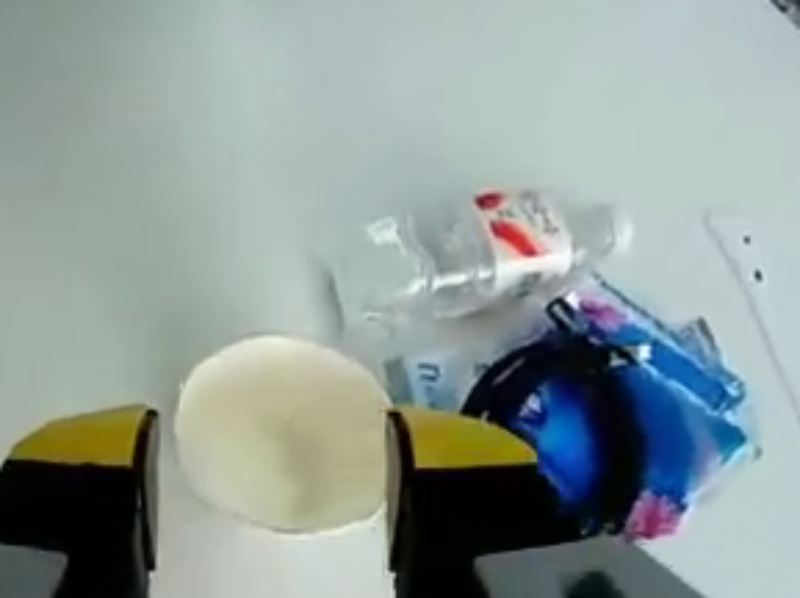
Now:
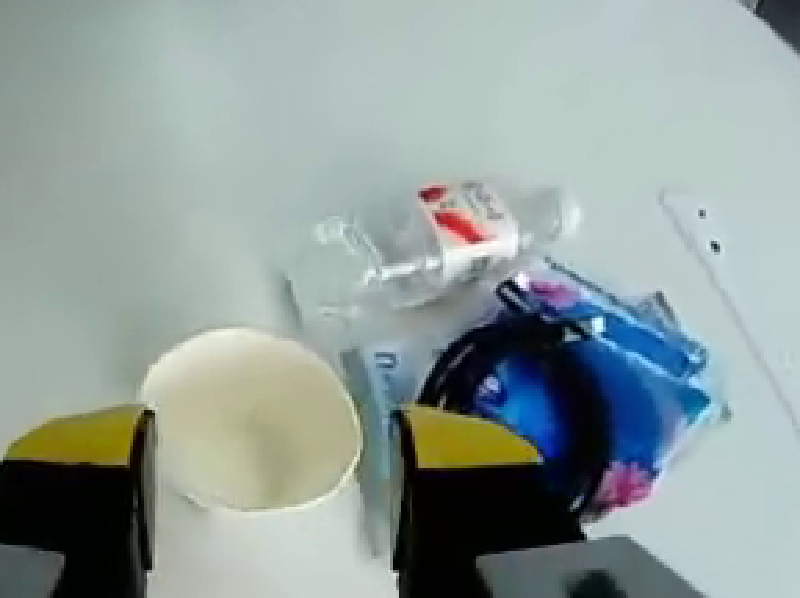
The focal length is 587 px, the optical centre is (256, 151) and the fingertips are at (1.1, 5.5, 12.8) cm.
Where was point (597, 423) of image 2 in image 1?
[631, 452]
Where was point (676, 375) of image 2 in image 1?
[713, 408]
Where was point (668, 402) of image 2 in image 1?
[703, 436]
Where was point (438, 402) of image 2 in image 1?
[478, 420]
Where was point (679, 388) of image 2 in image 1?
[716, 423]
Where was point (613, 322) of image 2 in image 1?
[658, 349]
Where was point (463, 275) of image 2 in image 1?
[513, 289]
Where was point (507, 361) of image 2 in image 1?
[551, 381]
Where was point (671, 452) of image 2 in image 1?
[701, 488]
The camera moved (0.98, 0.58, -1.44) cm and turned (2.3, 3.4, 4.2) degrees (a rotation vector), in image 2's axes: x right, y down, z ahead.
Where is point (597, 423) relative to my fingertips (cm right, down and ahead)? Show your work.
Match in image 1: (631, 452)
Lens distortion: too large to triangulate
Estimated depth ≈ 22.6 cm
Right of the camera ≈ 16.5 cm
Down from the camera ≈ 13.2 cm
From the fingertips = (right, down, depth) - fingertips = (16.5, 13.2, 22.6) - (1.1, 5.5, 12.8) = (15.4, 7.7, 9.8) cm
Between the fingers? no
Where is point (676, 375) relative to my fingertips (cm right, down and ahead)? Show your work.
Match in image 1: (713, 408)
Lens distortion: too large to triangulate
Estimated depth ≈ 22.8 cm
Right of the camera ≈ 21.7 cm
Down from the camera ≈ 11.6 cm
From the fingertips = (right, down, depth) - fingertips = (21.7, 11.6, 22.8) - (1.1, 5.5, 12.8) = (20.6, 6.1, 10.0) cm
Between the fingers? no
